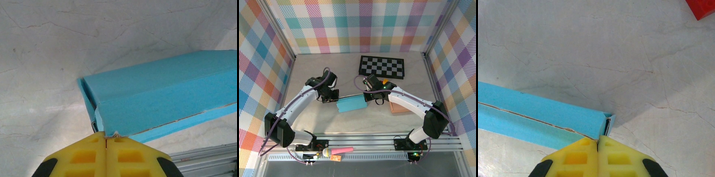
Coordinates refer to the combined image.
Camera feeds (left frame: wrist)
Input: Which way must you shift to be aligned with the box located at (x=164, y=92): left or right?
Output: Right
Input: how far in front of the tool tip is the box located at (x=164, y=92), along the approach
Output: 37 mm
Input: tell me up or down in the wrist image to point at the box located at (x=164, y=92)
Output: Up
